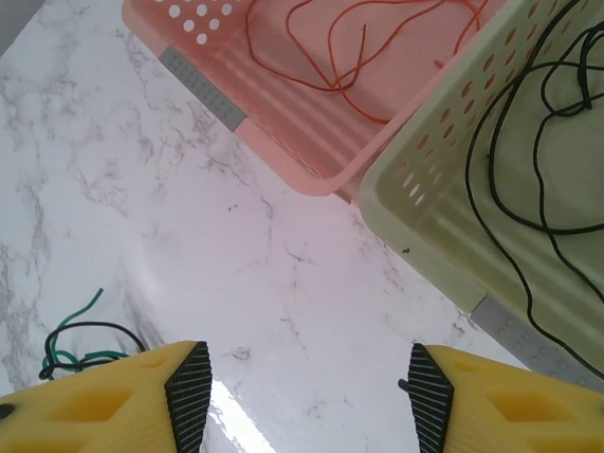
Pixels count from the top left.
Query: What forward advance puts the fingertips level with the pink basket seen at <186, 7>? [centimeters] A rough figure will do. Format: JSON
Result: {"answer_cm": 26}
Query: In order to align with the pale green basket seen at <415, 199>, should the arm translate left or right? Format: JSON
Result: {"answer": "right"}
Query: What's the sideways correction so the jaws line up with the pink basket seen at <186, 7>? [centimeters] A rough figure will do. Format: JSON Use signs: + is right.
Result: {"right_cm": -9}
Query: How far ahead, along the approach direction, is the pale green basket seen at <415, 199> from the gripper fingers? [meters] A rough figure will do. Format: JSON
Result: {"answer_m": 0.13}
